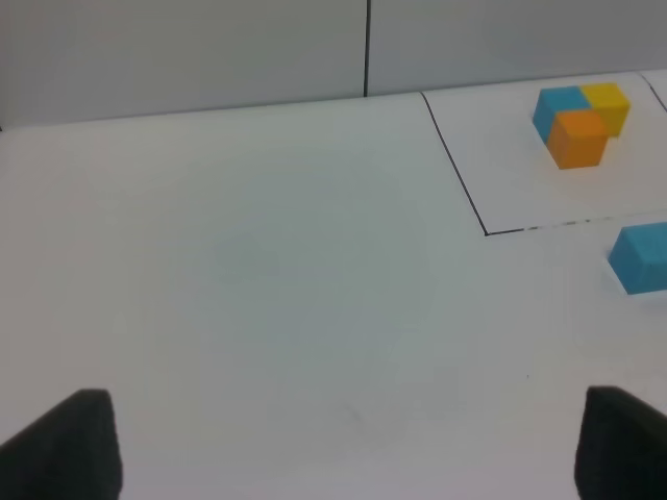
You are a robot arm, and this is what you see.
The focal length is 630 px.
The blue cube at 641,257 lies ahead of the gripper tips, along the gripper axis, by thirty-five centimetres.
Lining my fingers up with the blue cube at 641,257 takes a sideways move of twenty-three centimetres to the right.
